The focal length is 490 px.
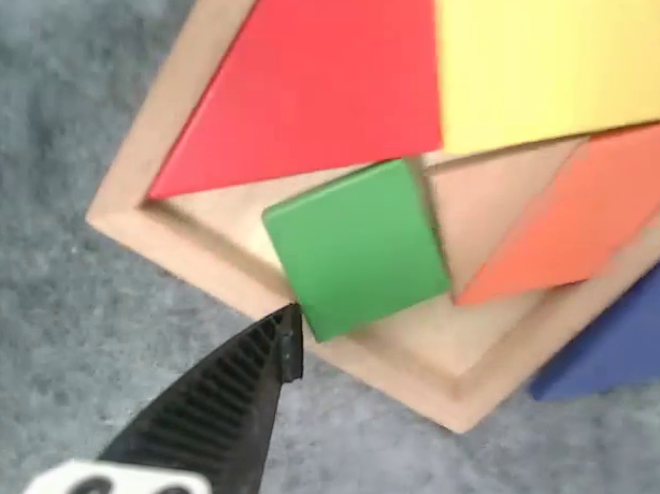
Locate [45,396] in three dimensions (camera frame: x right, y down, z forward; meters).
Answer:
(-0.089, 0.047, 0.153)

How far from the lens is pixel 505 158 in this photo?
0.115m

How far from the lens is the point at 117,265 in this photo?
0.134 meters

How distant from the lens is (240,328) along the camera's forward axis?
14.4 centimetres

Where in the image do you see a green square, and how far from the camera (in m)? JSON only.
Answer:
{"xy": [358, 251], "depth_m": 0.123}

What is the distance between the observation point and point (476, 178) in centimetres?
11.8

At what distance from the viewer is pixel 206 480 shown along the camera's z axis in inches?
3.04

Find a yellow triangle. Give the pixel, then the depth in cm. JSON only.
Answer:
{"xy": [536, 62], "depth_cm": 10.7}

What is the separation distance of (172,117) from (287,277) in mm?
47

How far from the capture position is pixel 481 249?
12.6 cm

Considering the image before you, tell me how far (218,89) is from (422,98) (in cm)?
4.5

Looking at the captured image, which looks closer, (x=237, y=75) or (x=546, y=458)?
(x=237, y=75)

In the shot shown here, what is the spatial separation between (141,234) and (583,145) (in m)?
0.107

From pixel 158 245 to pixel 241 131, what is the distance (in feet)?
0.121

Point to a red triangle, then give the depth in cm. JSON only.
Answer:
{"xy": [310, 84], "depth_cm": 10.5}

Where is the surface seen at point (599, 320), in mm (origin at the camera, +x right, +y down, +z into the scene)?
(75, 21, 138)

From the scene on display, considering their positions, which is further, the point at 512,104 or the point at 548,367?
the point at 548,367

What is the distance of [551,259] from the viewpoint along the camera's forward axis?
12.4 cm

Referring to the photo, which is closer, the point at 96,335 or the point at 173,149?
the point at 173,149

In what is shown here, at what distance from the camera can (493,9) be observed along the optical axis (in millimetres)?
103
